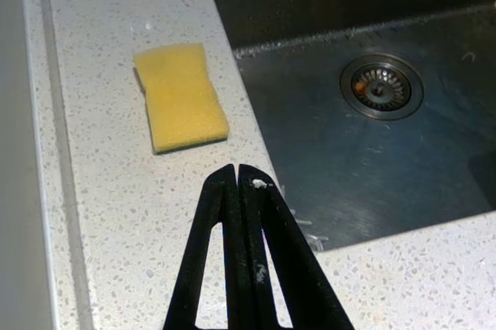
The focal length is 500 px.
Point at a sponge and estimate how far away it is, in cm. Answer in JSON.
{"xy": [180, 96], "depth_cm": 39.1}
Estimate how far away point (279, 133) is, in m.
0.677
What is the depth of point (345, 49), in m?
0.732
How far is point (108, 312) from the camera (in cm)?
34.2
